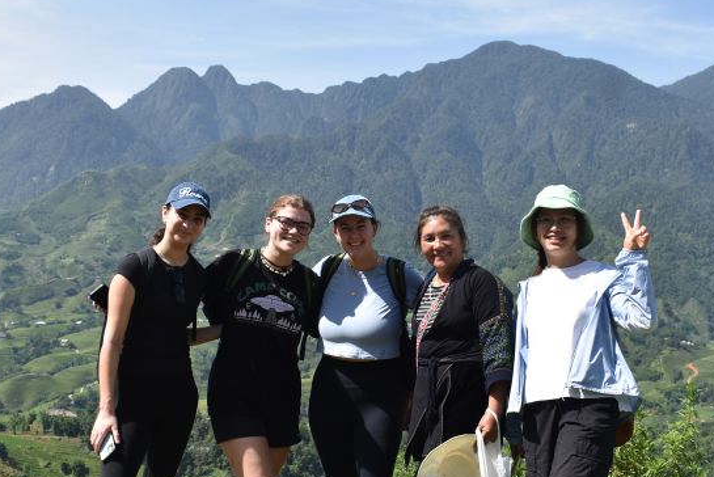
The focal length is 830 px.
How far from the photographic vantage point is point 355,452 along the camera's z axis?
212 inches

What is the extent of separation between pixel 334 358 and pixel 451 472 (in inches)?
40.9

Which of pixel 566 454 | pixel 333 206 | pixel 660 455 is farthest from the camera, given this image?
pixel 660 455

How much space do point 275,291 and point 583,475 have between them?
222cm

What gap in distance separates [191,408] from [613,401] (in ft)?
8.65

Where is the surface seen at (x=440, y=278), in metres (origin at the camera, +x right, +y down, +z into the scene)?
(0.54, 0.26, 5.31)

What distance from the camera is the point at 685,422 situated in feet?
21.7

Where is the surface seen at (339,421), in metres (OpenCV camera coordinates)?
(-0.11, 1.20, 5.38)

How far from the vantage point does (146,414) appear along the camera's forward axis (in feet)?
16.6

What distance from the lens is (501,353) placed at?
4971 mm

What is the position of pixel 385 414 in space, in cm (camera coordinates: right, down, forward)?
(19, 114, 527)

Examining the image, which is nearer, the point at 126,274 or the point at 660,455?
the point at 126,274

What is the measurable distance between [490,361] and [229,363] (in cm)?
167

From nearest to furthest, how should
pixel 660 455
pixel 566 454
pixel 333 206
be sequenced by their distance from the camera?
pixel 566 454, pixel 333 206, pixel 660 455

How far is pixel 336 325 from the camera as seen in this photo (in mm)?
5336

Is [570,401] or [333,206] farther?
[333,206]

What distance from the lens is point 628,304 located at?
4.62 metres

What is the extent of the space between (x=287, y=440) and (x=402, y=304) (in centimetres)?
119

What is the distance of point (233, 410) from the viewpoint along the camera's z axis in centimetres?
528

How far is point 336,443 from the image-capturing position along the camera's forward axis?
5.39 meters

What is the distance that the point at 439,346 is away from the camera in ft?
16.9

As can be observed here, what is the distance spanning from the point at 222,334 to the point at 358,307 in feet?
2.96

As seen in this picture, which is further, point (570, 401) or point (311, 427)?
point (311, 427)
